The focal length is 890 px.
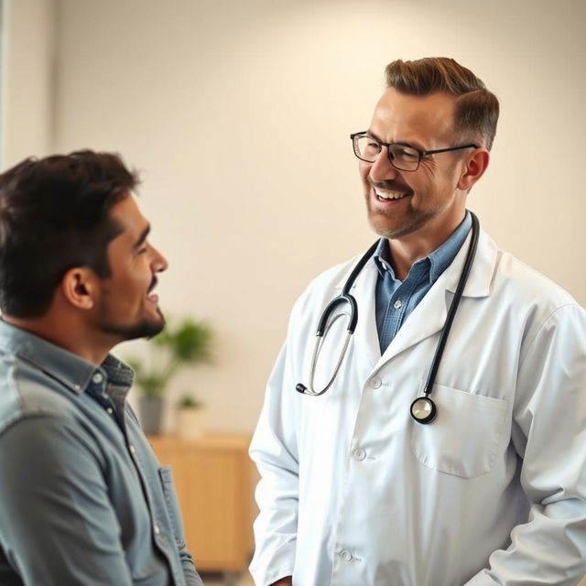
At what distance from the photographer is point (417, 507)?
1.59m

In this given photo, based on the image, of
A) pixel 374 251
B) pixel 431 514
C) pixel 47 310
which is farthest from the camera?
pixel 374 251

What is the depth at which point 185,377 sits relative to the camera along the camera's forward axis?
4.34 meters

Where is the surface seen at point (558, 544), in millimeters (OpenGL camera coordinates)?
(459, -435, -1539)

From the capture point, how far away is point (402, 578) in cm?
158

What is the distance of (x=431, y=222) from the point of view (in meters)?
1.72

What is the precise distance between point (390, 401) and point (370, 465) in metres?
0.12

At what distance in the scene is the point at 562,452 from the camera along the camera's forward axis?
154 centimetres

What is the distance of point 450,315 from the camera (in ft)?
5.42

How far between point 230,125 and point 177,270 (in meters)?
0.75

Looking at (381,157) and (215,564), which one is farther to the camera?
(215,564)

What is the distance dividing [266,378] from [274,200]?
0.86m

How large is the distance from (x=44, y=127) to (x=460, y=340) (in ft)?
10.5

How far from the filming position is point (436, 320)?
1667 millimetres

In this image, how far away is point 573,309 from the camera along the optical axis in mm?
1593

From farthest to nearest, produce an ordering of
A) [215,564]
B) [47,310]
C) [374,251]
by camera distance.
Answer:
[215,564] → [374,251] → [47,310]

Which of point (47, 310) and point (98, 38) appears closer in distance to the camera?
point (47, 310)

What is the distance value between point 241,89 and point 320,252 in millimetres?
872

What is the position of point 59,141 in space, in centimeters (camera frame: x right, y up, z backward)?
(-115, 75, -441)

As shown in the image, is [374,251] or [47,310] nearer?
[47,310]

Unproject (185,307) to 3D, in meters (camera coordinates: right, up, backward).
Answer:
(-0.53, -0.07, -4.34)

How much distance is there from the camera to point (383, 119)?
5.71 feet

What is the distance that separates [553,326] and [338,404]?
428mm
